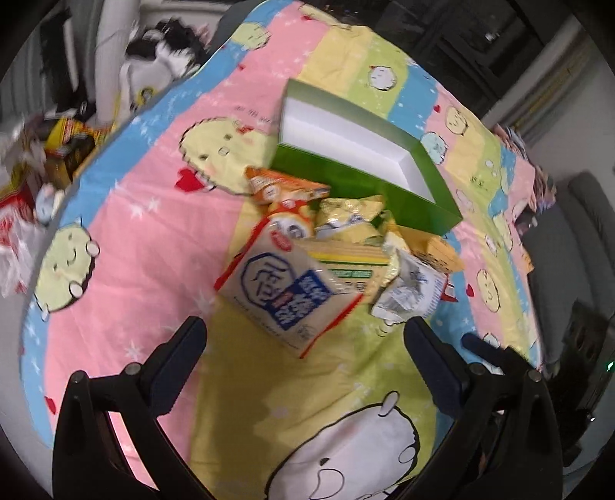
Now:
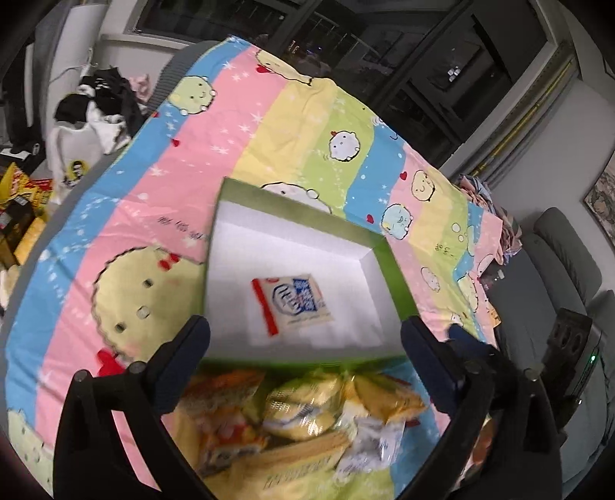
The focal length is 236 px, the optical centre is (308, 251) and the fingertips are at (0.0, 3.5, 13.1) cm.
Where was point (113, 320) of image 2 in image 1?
[197, 152]
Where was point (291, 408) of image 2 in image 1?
[343, 214]
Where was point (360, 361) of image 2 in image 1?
[403, 198]
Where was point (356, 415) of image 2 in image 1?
[398, 246]
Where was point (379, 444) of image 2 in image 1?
[418, 278]
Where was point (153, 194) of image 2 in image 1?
[227, 94]
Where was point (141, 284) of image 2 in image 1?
[221, 137]
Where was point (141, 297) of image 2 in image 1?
[222, 143]
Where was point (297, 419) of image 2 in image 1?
[347, 224]
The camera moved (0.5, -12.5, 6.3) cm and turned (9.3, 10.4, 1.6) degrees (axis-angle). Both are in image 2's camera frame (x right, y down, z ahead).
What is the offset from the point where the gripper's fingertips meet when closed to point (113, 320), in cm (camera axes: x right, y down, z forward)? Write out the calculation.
Same point in image 1: (197, 152)
Lens distortion: too large to triangulate
Depth by eye: about 14.2 cm
Right of the camera: about -16.4 cm
Down from the camera: about 5.8 cm
Offset = (right, down, depth) - fingertips = (-16.4, 5.8, 14.2) - (0.0, 3.5, 13.1) = (-16.4, 2.3, 1.1) cm
Would the fingertips close on that exact spot? no
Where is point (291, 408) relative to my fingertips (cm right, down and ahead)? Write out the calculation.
Same point in image 1: (343, 214)
Lens distortion: too large to triangulate
Depth by eye: about 15.7 cm
Right of the camera: about -1.3 cm
Down from the camera: about 12.5 cm
Offset = (right, down, depth) - fingertips = (-1.3, 12.5, 15.7) - (0.0, 3.5, 13.1) = (-1.3, 9.0, 2.6) cm
Would the fingertips close on that exact spot? no
